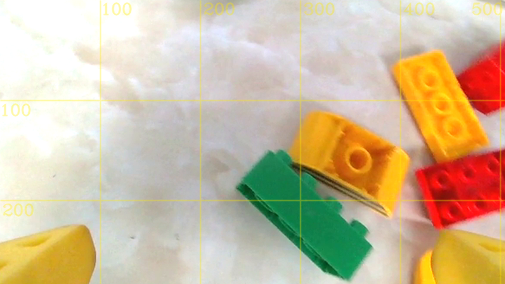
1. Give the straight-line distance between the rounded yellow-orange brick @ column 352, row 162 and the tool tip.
0.095 metres.
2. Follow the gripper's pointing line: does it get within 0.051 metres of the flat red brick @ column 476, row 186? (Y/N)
N
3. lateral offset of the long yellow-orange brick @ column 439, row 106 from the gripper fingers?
That's 0.107 metres to the right.
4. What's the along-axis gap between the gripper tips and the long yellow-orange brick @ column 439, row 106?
About 0.119 metres.
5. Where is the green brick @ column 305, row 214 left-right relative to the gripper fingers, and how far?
Something like 0.019 metres to the right.
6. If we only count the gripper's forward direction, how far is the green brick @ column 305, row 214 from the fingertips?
Looks like 0.047 metres.
